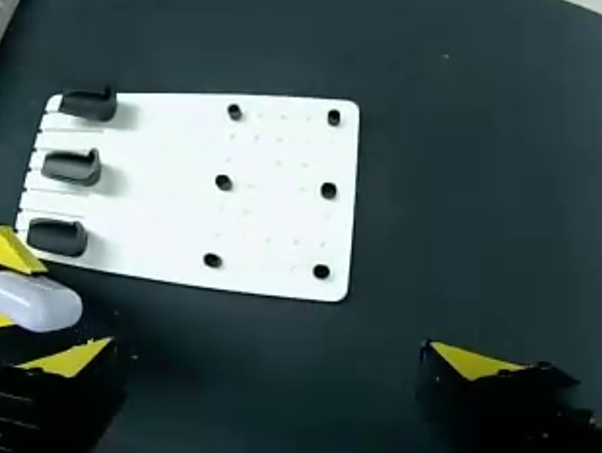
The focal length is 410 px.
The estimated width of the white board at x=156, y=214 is 156mm.
